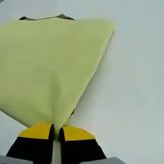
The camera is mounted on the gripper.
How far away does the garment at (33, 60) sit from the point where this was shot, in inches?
7.4 inches

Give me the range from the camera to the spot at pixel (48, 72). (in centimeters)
16.9 centimeters

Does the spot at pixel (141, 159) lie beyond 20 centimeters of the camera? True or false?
False

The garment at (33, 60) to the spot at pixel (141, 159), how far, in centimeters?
18.9 centimeters

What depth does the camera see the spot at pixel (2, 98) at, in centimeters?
16.0 centimeters

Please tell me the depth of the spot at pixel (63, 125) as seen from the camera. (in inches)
5.1 inches

